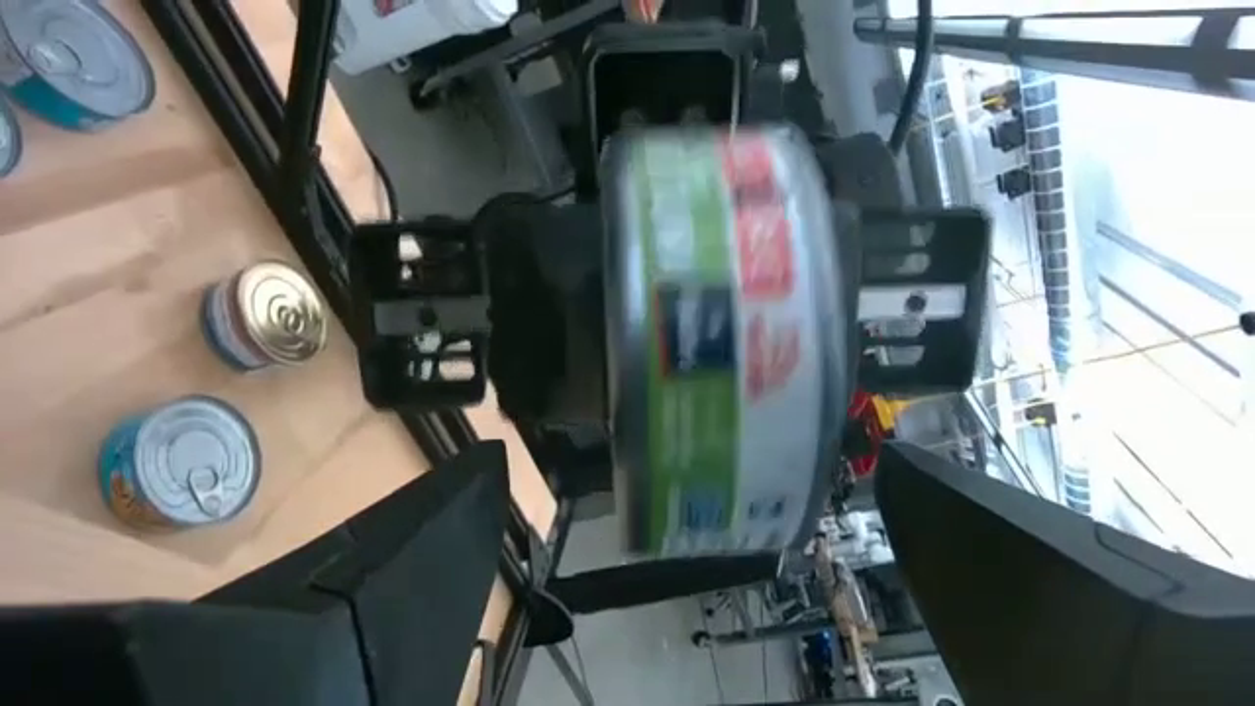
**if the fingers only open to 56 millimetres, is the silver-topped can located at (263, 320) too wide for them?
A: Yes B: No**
A

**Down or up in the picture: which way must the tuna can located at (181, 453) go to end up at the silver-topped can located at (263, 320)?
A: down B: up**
B

